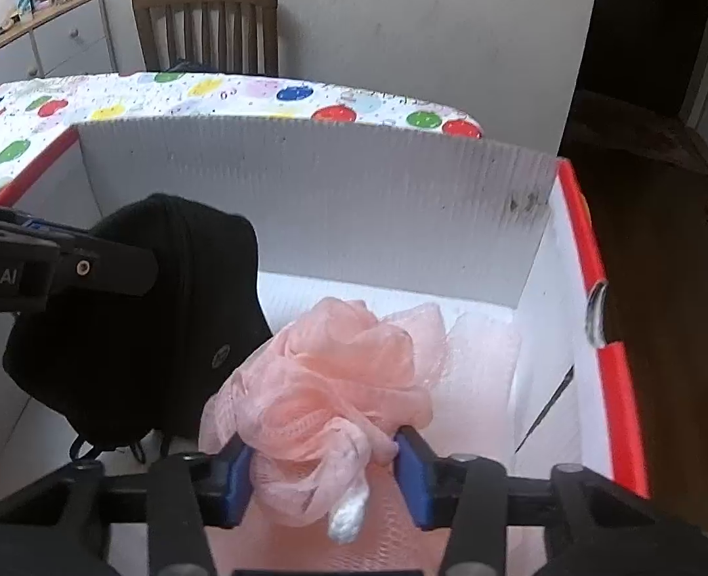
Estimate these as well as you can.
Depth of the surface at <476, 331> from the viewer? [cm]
27.9 centimetres
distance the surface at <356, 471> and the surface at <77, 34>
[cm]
137.8 centimetres
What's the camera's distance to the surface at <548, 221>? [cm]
23.9 centimetres
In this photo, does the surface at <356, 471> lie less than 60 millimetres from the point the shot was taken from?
nope
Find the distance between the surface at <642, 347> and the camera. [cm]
120.4 centimetres
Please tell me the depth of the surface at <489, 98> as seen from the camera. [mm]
1142 millimetres
